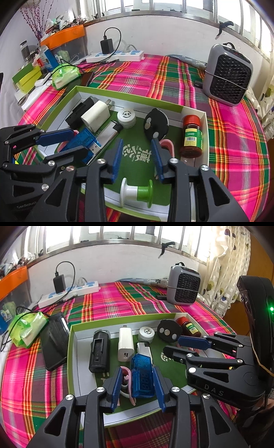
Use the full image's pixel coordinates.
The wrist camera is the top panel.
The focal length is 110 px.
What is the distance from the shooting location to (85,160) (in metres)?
0.119

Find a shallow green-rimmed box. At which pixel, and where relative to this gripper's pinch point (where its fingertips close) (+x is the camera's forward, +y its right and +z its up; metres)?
(128, 95), offset (0.032, -0.013, 0.065)

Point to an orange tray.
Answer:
(63, 36)

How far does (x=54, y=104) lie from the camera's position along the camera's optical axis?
0.745 ft

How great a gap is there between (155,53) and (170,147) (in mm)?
444

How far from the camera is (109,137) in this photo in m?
0.141

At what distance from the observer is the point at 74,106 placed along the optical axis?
193 mm

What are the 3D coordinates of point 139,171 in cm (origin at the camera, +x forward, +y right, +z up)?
(11.8, 0.3, -7.2)

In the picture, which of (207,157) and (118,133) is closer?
(207,157)

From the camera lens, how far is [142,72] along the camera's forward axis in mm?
290

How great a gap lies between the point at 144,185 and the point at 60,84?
332 mm

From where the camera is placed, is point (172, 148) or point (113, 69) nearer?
point (172, 148)

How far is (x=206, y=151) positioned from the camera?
3.90 inches

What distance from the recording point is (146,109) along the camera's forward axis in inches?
6.59

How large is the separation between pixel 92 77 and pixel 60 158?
261 millimetres

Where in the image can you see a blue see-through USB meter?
(85, 141)

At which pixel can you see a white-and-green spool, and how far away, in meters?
(137, 193), 0.083 meters

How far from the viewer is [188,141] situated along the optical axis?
0.112 metres

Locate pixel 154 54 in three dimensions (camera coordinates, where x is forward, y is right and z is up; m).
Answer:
(0.426, 0.087, 0.278)

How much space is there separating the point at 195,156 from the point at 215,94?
15.6 cm
